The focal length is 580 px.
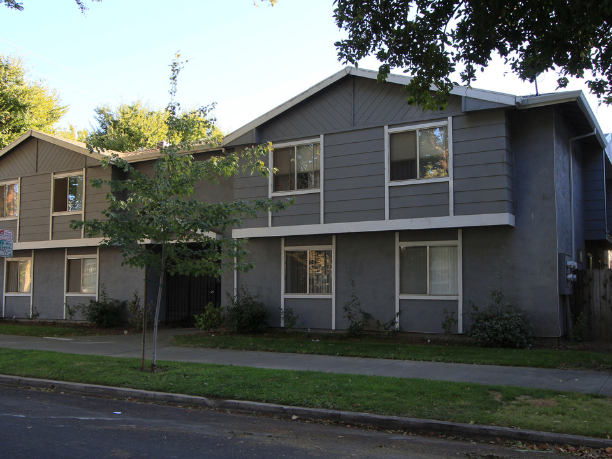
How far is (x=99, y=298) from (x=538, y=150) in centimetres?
1500

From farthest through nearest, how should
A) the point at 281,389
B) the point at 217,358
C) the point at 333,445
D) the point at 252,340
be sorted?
the point at 252,340
the point at 217,358
the point at 281,389
the point at 333,445

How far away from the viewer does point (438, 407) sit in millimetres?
7746

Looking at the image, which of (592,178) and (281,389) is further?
(592,178)

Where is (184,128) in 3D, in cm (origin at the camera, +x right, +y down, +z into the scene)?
(-228, -190, 1079)

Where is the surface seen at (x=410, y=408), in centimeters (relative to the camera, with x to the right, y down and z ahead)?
(140, 240, 770)

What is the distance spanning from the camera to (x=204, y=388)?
30.3 ft

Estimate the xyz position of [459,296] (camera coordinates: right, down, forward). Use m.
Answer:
(3.83, 1.66, 14.36)

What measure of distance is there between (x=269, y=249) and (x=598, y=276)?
28.9 ft

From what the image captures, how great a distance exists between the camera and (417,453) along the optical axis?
20.3 ft

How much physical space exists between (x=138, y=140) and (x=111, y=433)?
116 feet

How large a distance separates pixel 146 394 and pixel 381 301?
7654 mm

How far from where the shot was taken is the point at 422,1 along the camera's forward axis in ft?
29.5

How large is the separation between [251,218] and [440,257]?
5.50 metres

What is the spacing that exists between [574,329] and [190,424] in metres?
10.1

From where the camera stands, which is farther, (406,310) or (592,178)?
(592,178)

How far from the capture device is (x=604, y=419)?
7.05 meters

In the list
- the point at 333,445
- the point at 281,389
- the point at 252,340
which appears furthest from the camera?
the point at 252,340

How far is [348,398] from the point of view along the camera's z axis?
8.29 metres

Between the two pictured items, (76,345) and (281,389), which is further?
(76,345)

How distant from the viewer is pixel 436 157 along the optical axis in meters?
14.6

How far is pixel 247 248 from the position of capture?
57.6 ft

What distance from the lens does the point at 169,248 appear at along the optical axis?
407 inches
